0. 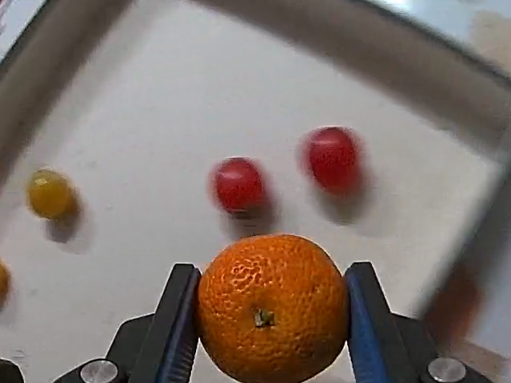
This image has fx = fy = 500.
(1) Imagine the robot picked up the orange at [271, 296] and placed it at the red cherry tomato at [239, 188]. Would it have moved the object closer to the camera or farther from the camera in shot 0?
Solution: Farther.
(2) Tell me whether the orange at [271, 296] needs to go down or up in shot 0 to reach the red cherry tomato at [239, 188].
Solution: Up.
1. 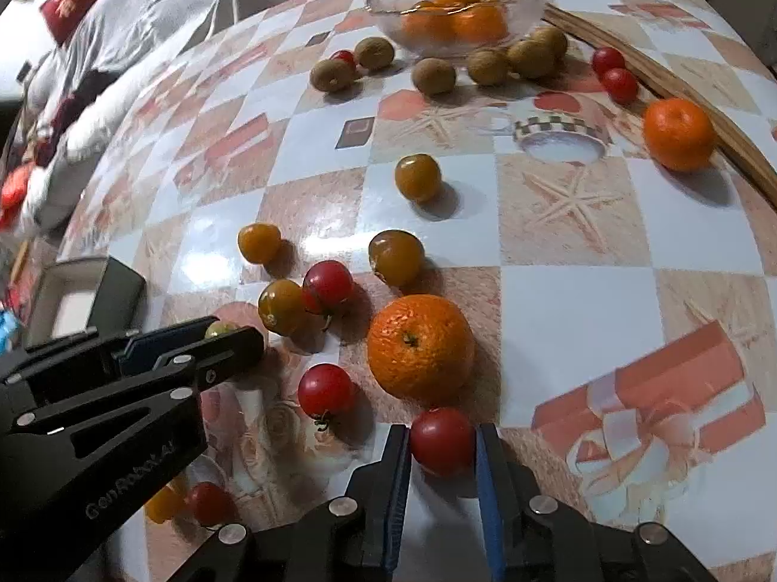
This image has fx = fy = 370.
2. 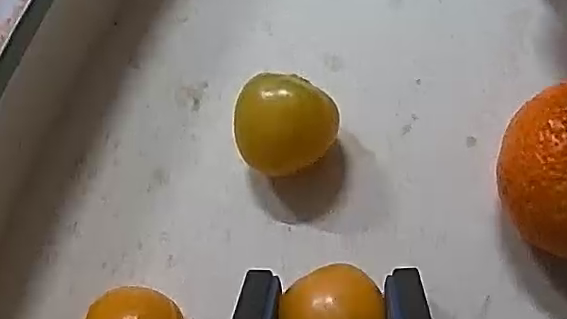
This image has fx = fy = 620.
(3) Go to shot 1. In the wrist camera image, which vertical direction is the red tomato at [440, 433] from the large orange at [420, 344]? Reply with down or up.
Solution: Down.
